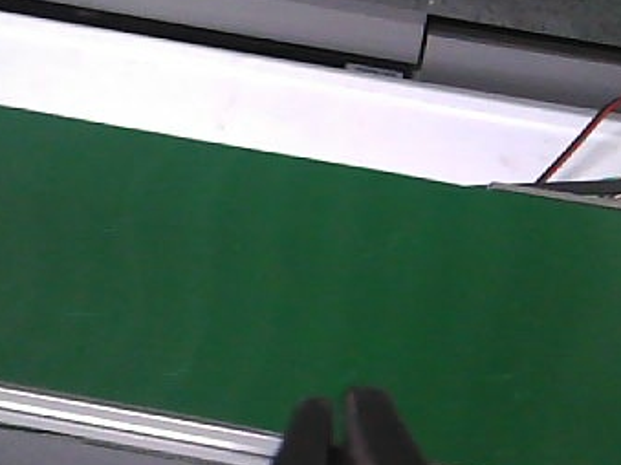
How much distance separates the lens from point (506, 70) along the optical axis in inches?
22.50

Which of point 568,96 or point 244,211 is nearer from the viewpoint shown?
point 244,211

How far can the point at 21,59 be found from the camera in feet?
1.848

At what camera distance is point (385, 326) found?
1.126 ft

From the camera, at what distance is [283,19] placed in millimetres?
575

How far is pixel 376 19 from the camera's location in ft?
1.849

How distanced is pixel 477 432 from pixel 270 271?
0.103 meters

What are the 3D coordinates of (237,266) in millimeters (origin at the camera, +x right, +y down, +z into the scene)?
(-29, 13, 360)

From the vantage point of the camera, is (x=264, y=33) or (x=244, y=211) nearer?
(x=244, y=211)

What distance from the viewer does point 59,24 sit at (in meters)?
0.595

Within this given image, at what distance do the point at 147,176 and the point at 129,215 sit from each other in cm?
2.6

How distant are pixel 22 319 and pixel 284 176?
0.129 metres

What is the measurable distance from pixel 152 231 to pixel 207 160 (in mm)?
51

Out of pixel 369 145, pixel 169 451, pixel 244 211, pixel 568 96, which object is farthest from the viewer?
pixel 568 96

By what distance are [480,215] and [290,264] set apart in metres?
0.090

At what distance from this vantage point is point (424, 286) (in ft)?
1.179

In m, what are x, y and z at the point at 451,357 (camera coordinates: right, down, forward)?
(0.052, 0.047, 0.334)

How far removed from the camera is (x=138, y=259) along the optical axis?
0.358 m

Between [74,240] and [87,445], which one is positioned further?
[74,240]

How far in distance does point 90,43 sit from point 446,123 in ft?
0.765

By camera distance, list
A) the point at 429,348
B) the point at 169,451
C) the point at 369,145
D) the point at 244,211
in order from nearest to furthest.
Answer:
the point at 169,451
the point at 429,348
the point at 244,211
the point at 369,145

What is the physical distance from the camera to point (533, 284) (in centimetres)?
36.4

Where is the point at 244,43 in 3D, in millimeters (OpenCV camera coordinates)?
(-43, -125, 594)
